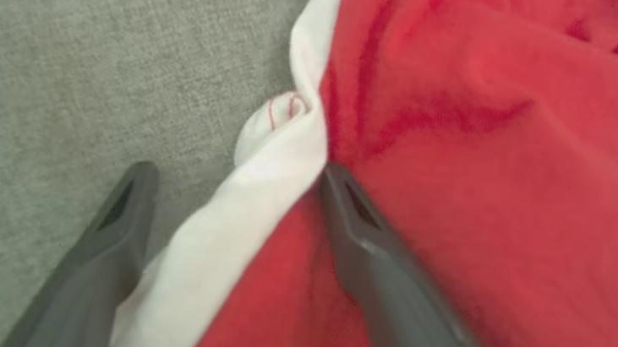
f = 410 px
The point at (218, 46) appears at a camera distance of 0.103 m.
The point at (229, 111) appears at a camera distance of 0.104 m.
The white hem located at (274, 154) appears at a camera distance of 0.098 m.
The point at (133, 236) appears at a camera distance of 0.079 m.
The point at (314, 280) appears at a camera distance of 0.100 m.
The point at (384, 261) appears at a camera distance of 0.082 m.
